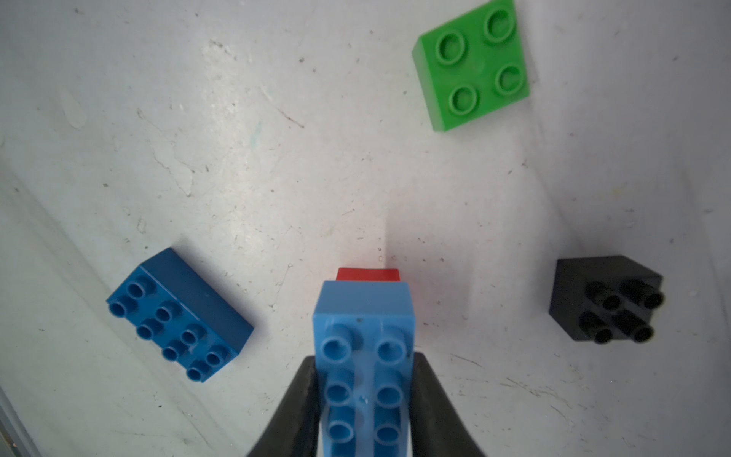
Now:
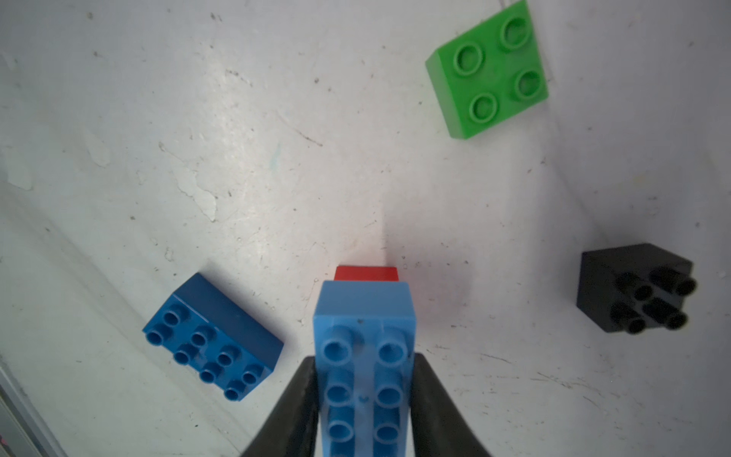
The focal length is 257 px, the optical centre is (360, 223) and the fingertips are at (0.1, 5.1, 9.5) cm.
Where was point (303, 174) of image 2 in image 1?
[283, 155]
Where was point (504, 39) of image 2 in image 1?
[487, 31]
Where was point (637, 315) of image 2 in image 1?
[604, 325]
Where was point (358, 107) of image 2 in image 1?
[342, 91]
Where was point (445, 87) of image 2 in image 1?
[428, 76]
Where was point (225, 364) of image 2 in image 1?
[189, 343]
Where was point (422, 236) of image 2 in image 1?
[399, 230]
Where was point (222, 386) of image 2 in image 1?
[184, 365]
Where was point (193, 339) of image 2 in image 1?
[158, 313]
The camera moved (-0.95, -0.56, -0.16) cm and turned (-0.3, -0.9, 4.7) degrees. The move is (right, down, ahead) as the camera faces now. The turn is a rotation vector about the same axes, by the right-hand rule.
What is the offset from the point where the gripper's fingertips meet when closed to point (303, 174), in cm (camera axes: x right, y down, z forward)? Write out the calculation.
In image 1: (283, 155)
Lens distortion: small
Corrected for the turn = (283, 155) rotated by (0.3, 0.9, -4.7) degrees = (282, 160)
Disparity in x = 282 - 303 = -21 px
Pixels from centre = 282 - 360 = -78 px
Depth = (focal length * move right - pixels from centre * move ahead) / disparity = (257 * (-0.95) - (-78) * (-0.16)) / (-21) = (-244.15 - 12.48) / (-21) = -256.63 / (-21) = 12.2 cm
Right of the camera = (x - centre x) * depth / focal length = (303 - 360) * 12.2 / 257 = -2.7 cm
Down from the camera = (y - centre y) * depth / focal length = (174 - 223) * 12.2 / 257 = -2.3 cm
Offset = (right, down, depth) - fingertips = (-2.7, -2.3, 12.2) - (0.1, 5.1, 9.5) = (-2.8, -7.4, 2.7) cm
Is that point where the fingertips would close? no
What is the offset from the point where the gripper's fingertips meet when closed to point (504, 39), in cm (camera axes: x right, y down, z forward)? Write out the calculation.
In image 1: (487, 31)
Lens distortion: small
Corrected for the turn = (487, 31) rotated by (0.3, 0.9, -4.7) degrees = (476, 17)
Disparity in x = 476 - 504 = -28 px
Pixels from centre = 476 - 360 = 116 px
Depth = (focal length * move right - pixels from centre * move ahead) / disparity = (257 * (-0.95) - 116 * (-0.16)) / (-28) = (-244.15 - (-18.56)) / (-28) = -225.59 / (-28) = 8.1 cm
Right of the camera: about 4.5 cm
Down from the camera: about -5.4 cm
Offset = (right, down, depth) - fingertips = (4.5, -5.4, 8.1) - (0.1, 5.1, 9.5) = (4.4, -10.5, -1.4) cm
Is that point where the fingertips would close? no
